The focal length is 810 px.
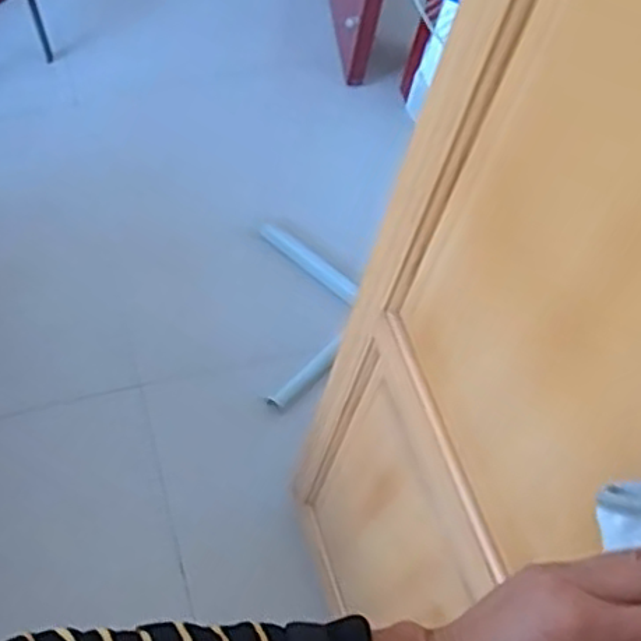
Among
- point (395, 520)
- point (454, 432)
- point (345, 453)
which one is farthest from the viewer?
point (345, 453)

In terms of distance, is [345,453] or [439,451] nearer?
[439,451]

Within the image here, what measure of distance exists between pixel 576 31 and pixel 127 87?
1.783 metres

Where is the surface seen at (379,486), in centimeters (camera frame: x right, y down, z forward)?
(6.5, 19.9, 99.7)

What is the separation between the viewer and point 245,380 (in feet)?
5.360

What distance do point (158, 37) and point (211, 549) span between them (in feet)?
4.711

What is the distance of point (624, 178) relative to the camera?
19.08 inches

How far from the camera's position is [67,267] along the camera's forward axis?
2.043 metres

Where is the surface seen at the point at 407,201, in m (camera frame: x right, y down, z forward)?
(0.072, -0.105, 0.746)

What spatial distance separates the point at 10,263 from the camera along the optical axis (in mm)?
2020

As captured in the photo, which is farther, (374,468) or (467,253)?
(374,468)

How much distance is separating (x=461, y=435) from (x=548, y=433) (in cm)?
14.9

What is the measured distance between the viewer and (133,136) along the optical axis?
2.072m

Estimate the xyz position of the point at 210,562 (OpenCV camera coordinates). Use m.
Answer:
(-0.224, 0.482, 1.595)

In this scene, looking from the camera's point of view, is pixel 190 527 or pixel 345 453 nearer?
pixel 345 453

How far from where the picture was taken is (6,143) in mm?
2019

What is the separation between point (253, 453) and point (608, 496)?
1186 mm

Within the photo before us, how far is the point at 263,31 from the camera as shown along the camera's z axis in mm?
2375

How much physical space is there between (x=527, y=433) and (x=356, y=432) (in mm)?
429

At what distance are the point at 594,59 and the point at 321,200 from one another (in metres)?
1.581

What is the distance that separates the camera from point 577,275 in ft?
1.766

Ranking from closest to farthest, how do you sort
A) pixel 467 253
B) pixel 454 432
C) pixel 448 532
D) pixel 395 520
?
pixel 467 253, pixel 454 432, pixel 448 532, pixel 395 520

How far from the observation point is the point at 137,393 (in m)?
1.620
